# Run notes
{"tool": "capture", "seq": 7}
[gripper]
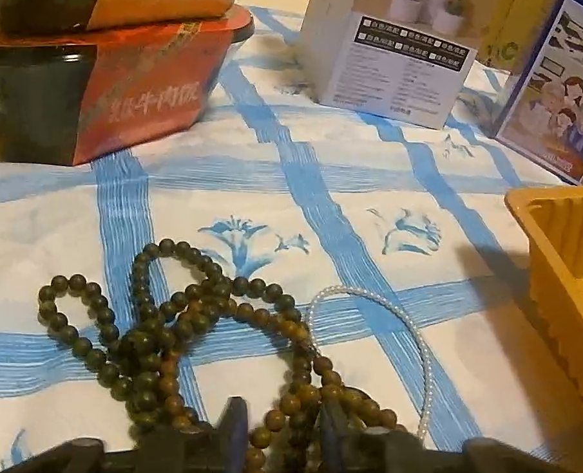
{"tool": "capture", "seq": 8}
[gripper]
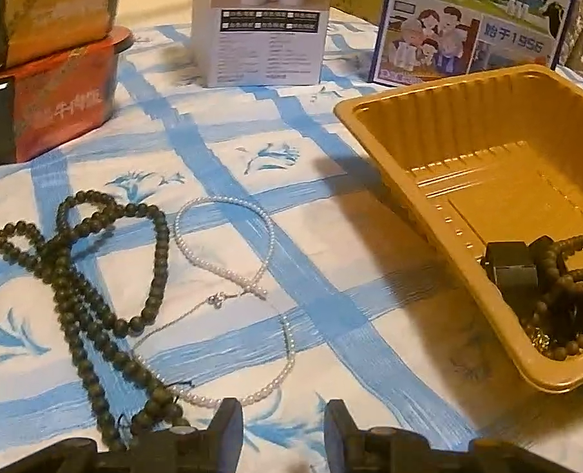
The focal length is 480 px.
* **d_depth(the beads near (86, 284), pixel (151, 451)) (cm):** 16.5
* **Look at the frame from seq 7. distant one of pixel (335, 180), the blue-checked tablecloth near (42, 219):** pixel (335, 180)
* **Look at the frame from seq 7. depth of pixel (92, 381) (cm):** 16.9
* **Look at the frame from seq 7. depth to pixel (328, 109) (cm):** 42.0
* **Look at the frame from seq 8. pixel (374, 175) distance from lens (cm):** 38.8
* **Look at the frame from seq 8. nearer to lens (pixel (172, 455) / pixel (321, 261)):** pixel (172, 455)
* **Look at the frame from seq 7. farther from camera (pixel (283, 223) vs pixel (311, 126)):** pixel (311, 126)
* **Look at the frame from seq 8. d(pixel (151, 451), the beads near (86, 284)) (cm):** 18.7
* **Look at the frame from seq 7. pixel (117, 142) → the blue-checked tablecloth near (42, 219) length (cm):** 8.7
